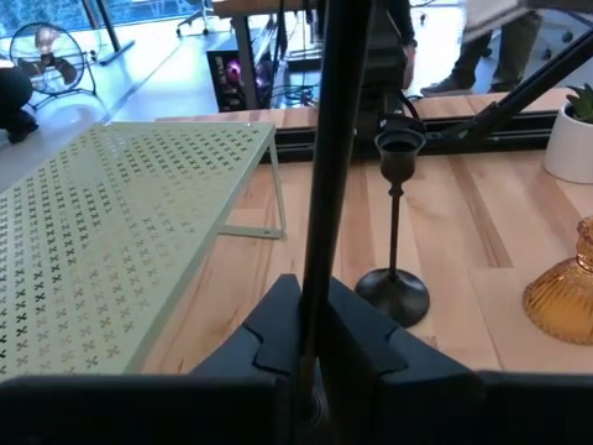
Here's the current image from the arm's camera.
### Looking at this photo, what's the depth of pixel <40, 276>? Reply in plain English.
Relative to the camera, pixel <40, 276> sits at a depth of 26.3 centimeters.

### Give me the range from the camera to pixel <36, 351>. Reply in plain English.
Pixel <36, 351> lies at roughly 21.5 centimeters from the camera.

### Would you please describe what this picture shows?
A robot gripper is held over a wooden tabletop with a dark candlestick, a pale green perforated metal rack, an amber glass object and a potted plant, with a fan and people's legs in the room behind.

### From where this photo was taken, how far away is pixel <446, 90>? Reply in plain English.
The camera's distance to pixel <446, 90> comes out to 266.2 centimeters.

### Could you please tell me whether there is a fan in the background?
Yes, there is a fan standing on the floor in the background.

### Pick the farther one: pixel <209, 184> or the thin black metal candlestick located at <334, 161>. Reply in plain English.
Between pixel <209, 184> and the thin black metal candlestick located at <334, 161>, the object deeper in the scene is pixel <209, 184>.

